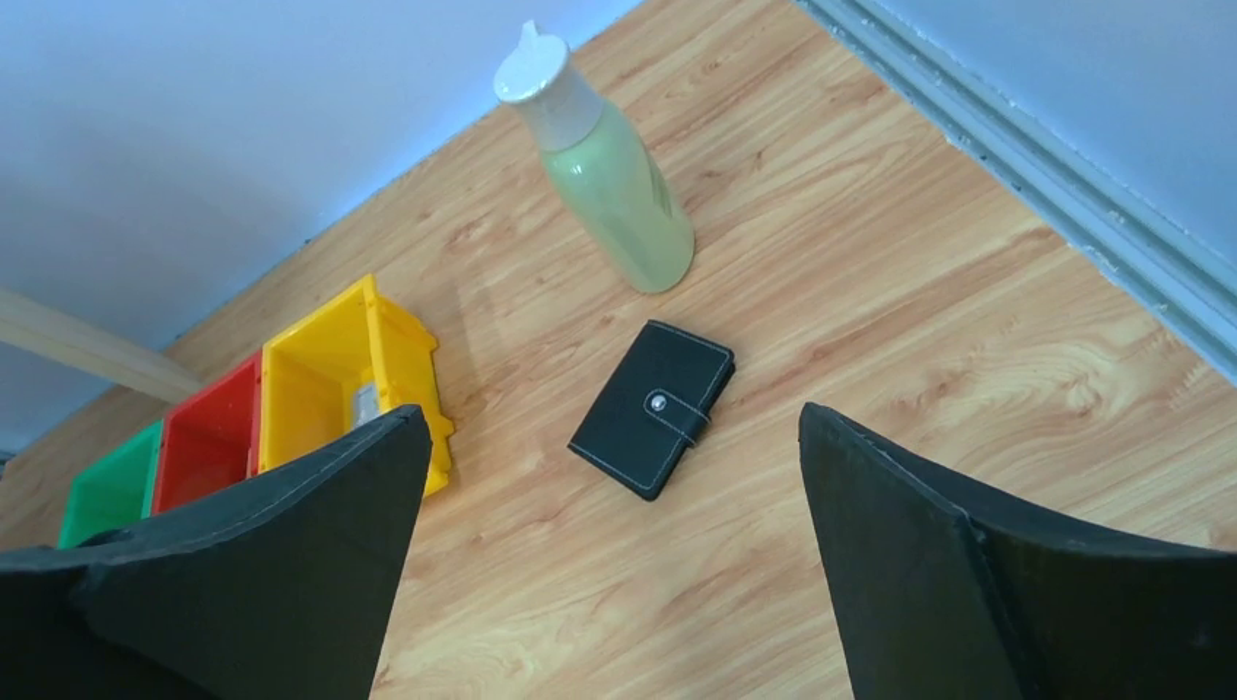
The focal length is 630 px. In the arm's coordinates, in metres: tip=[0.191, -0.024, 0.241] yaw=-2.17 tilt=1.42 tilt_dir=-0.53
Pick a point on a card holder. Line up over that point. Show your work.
Card holder: pixel (646, 419)
Going straight down, the gripper lands at: (797, 579)
Offset right in the picture ≈ -0.075 m
Offset up in the picture ≈ 0.100 m
Picture right, in the arm's axes = (cos(yaw), sin(yaw)) = (cos(-2.17), sin(-2.17)) = (-0.564, -0.826)
Picture up, in the arm's axes = (-sin(yaw), cos(yaw)) = (0.826, -0.564)
Move = offset right × picture right + offset up × picture up = -0.075 × (-0.564, -0.826) + 0.100 × (0.826, -0.564) = (0.125, 0.006) m
Goal = tip + move = (0.191, -0.024) + (0.125, 0.006) = (0.316, -0.018) m
Distance to move = √(0.125² + 0.006²) = 0.125 m
Lined up already (within 0.02 m)? 0.125 ≥ 0.02, so no
